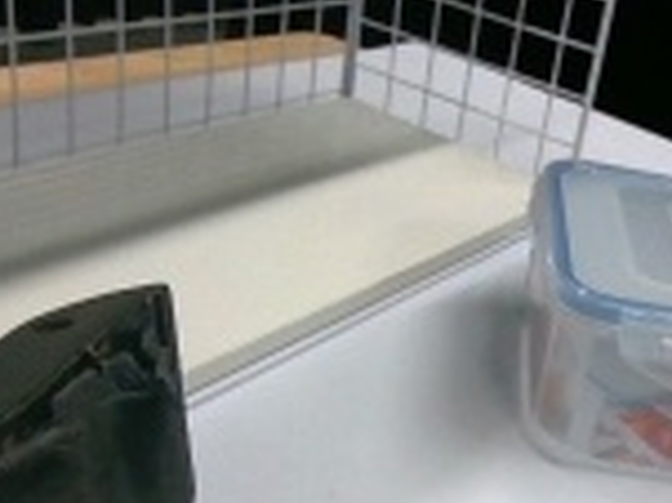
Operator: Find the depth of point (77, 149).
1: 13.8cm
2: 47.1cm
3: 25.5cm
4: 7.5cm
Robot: 2
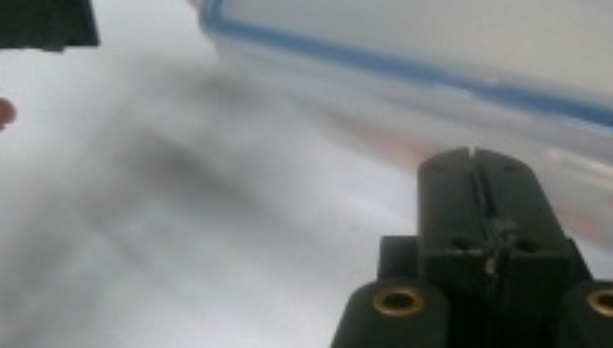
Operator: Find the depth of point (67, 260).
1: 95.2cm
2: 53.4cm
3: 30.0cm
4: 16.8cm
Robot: 3
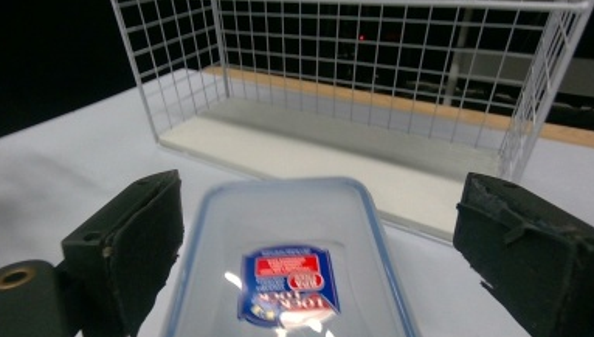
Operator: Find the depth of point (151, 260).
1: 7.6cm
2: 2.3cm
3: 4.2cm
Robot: 1
